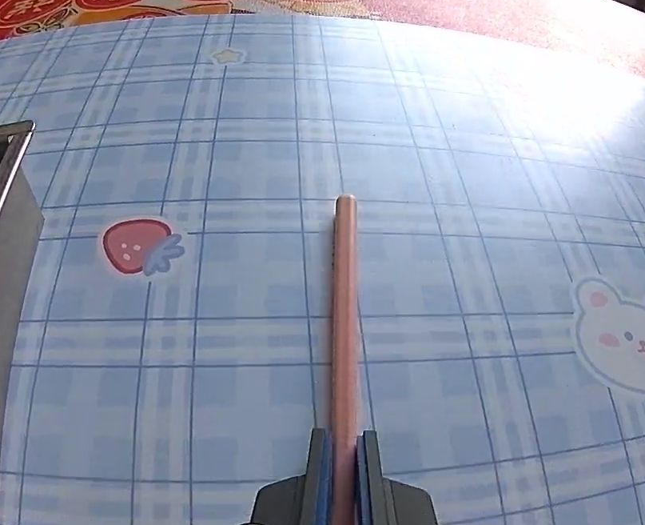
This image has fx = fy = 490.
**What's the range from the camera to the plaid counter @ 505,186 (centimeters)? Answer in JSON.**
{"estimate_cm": 20.1}

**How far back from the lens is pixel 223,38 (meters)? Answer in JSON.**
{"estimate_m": 0.256}

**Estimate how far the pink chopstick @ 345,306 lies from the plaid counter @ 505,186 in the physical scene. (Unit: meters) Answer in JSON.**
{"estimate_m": 0.099}

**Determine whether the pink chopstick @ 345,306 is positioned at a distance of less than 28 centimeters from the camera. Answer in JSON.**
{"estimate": true}

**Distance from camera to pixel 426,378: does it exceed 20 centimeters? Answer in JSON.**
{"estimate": false}

